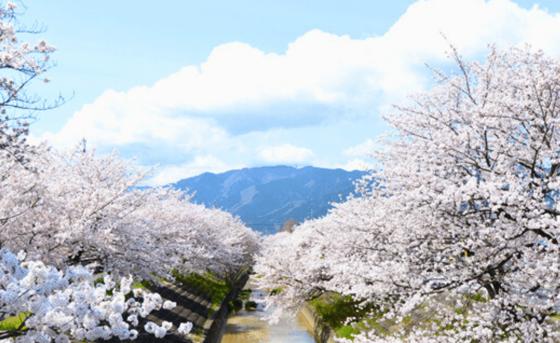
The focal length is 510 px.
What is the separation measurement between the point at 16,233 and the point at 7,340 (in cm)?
828

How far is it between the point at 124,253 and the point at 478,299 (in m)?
11.7

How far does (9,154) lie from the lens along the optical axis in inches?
362

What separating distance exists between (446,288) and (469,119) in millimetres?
3772

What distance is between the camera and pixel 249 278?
65.6 meters

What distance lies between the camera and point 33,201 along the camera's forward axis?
12.9 m

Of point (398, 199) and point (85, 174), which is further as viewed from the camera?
point (85, 174)

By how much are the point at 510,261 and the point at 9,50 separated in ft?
35.2

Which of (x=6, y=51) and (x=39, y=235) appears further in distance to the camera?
(x=39, y=235)

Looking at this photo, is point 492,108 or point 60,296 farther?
point 492,108

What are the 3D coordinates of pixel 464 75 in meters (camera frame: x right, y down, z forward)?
(4.68, -2.42, 13.39)

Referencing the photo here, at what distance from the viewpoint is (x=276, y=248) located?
3608 cm

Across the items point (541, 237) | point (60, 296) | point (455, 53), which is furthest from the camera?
point (455, 53)

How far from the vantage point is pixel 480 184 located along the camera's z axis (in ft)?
30.5

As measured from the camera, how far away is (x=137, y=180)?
21096 mm

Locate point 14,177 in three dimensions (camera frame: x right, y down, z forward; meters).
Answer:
(-7.03, 0.16, 13.29)

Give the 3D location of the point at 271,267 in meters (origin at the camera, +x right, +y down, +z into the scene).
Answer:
(-0.53, 5.62, 29.59)

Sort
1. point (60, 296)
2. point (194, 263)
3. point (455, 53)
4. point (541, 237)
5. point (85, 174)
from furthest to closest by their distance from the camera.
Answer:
point (194, 263), point (85, 174), point (455, 53), point (541, 237), point (60, 296)

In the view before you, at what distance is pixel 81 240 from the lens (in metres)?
14.3

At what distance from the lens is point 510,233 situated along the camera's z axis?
986 cm

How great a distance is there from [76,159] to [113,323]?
2418 centimetres

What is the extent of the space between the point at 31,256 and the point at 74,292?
8.36 m

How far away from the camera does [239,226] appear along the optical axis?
6366 centimetres
